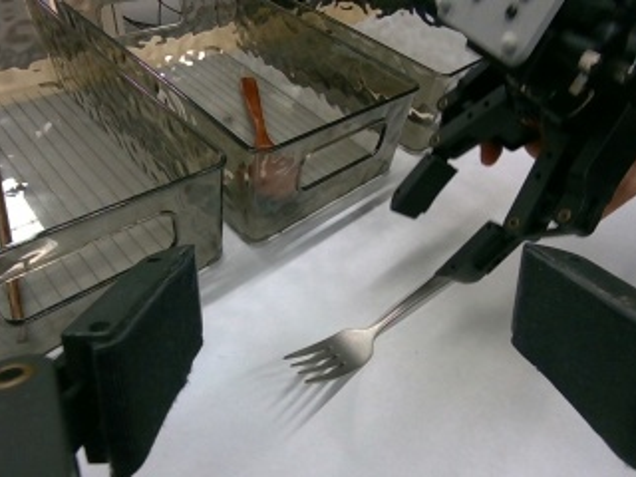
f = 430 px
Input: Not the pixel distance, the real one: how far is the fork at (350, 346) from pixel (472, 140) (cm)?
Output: 13.2
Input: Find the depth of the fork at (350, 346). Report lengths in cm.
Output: 24.3
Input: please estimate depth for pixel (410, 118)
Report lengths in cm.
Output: 36.7
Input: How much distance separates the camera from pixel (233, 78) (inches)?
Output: 16.8
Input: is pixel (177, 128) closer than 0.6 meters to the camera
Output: Yes.
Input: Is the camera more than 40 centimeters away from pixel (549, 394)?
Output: No.
